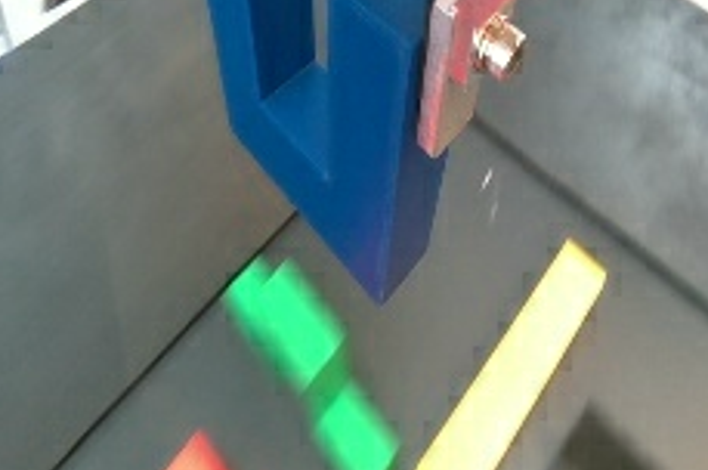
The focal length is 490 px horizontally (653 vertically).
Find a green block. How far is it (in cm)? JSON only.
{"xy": [279, 313], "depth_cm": 31.5}
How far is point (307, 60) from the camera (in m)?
0.22
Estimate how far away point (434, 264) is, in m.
0.45
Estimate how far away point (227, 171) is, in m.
0.43
